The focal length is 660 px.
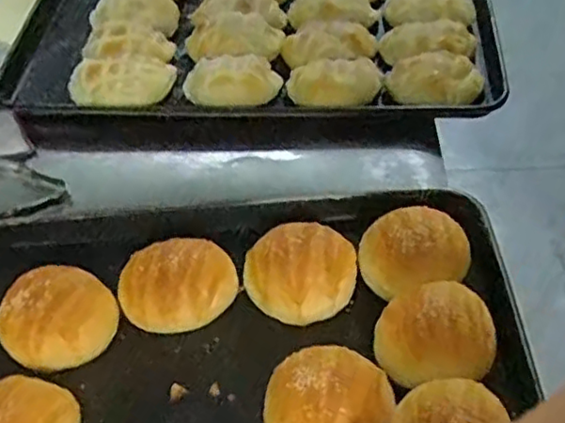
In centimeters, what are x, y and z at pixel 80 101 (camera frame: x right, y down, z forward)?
(-22.6, -12.4, 77.5)

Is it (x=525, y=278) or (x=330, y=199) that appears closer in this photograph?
(x=330, y=199)

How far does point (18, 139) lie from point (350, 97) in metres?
0.369

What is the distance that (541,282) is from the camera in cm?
161.8

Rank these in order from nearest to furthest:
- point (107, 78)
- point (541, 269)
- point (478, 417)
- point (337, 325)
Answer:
1. point (478, 417)
2. point (337, 325)
3. point (107, 78)
4. point (541, 269)

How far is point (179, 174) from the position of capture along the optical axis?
709 mm

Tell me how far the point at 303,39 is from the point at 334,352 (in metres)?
0.400

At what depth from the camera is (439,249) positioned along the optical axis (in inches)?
21.47

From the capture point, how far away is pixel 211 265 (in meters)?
0.572

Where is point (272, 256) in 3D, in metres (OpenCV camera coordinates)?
(-0.008, 0.038, 0.557)

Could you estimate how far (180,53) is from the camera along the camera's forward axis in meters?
0.836

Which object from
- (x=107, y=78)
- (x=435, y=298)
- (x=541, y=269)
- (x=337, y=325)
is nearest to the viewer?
(x=435, y=298)

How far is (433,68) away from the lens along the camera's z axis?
720 mm

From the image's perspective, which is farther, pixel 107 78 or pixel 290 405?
pixel 107 78

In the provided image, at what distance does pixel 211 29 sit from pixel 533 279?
116.8 centimetres

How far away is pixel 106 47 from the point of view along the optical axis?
796mm

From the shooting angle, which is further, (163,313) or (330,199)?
(330,199)

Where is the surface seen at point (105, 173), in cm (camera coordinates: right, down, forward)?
(-18.2, -3.9, 71.1)

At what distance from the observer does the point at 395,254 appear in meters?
0.547

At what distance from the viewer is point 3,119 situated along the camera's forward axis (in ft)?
2.517

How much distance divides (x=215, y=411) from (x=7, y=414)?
150mm

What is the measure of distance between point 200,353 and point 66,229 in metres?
0.181

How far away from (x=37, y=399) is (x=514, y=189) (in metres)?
1.473
